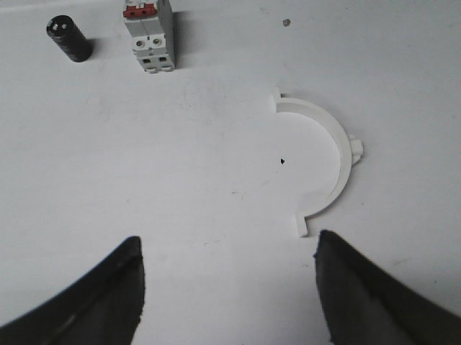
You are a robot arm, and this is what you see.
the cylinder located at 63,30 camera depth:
14.8 inches
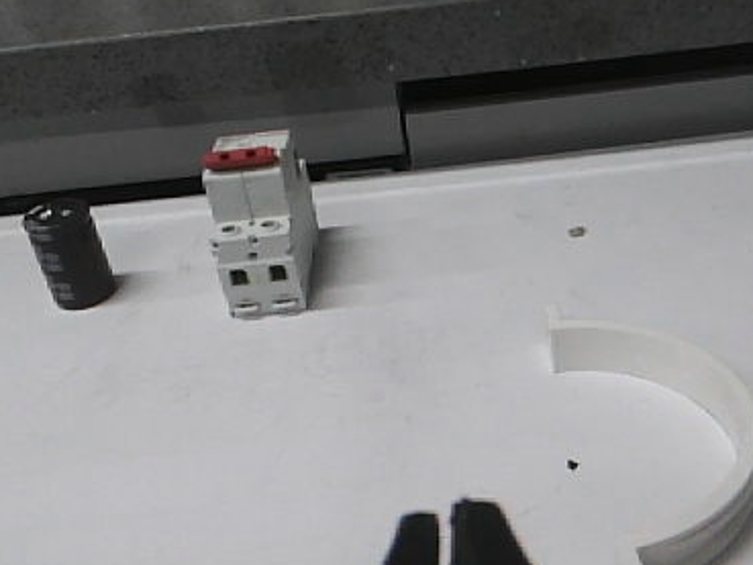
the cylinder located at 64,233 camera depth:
18.2 inches
